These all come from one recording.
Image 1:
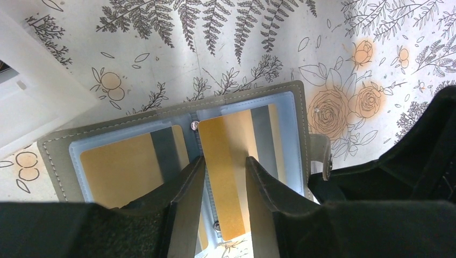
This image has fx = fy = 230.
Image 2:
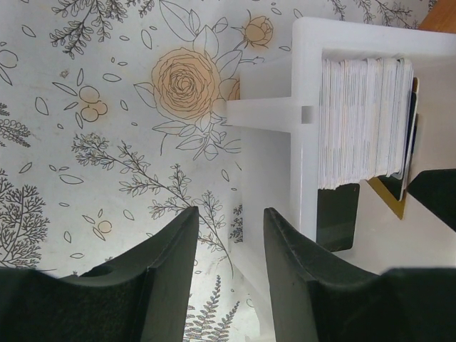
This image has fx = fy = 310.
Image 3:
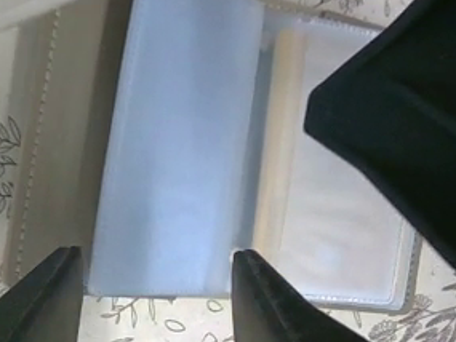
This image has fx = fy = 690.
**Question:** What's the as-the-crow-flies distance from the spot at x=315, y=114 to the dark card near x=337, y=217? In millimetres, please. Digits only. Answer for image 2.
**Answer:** 134

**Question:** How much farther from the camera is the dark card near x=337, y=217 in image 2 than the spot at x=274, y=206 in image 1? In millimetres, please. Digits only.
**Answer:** 158

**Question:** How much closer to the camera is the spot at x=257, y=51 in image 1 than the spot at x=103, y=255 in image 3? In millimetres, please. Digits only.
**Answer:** 28

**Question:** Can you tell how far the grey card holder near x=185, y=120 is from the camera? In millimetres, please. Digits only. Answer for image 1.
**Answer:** 144

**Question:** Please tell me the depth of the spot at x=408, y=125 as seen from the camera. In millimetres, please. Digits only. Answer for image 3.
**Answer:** 156

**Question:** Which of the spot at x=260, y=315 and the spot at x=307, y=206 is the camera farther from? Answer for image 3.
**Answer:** spot at x=307, y=206

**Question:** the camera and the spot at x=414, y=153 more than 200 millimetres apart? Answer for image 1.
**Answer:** No.

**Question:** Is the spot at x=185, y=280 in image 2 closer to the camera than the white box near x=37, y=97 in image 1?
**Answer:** No.

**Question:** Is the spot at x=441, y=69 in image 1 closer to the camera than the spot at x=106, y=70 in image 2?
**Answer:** No.

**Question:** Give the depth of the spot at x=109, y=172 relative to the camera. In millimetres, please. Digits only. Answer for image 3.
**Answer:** 184

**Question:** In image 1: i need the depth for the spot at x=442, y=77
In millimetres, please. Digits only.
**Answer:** 213

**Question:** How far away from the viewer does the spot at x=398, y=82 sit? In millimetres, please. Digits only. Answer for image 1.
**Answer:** 197

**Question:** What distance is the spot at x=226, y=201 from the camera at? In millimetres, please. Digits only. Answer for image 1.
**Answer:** 153

